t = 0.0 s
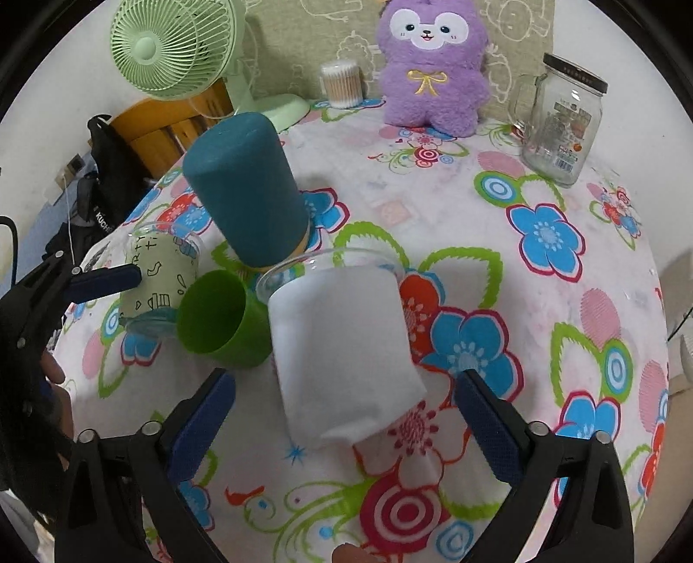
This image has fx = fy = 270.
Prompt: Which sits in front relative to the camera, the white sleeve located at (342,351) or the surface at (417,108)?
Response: white sleeve located at (342,351)

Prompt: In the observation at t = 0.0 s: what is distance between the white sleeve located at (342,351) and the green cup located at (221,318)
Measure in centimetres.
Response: 11.4

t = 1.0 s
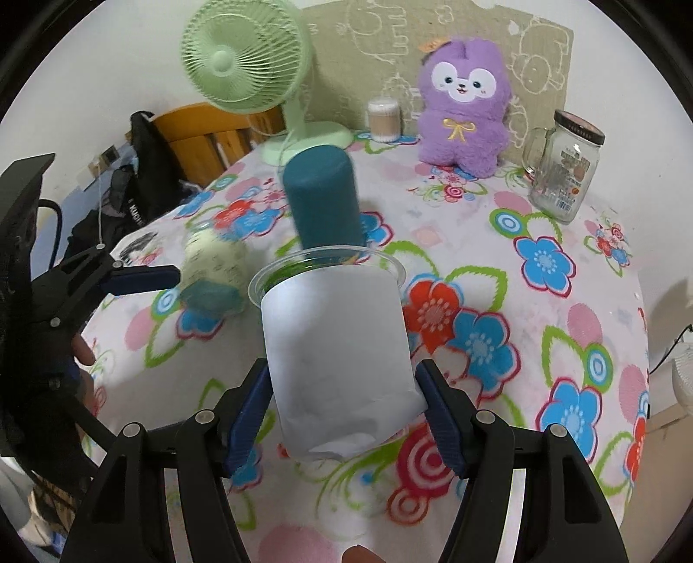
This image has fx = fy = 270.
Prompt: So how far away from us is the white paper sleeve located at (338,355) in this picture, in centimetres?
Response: 8.7

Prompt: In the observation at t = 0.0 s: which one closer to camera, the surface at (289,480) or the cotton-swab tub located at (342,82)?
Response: surface at (289,480)

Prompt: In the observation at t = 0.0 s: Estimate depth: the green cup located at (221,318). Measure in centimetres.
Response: 17.2

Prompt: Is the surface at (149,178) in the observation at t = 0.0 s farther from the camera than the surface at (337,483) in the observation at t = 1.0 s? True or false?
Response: true

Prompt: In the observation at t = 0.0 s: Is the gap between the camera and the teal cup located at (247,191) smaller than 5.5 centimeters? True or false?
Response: false

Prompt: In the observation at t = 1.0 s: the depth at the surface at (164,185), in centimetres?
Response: 72.9

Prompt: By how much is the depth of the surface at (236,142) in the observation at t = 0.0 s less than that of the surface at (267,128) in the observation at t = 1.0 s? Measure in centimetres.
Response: 38.4

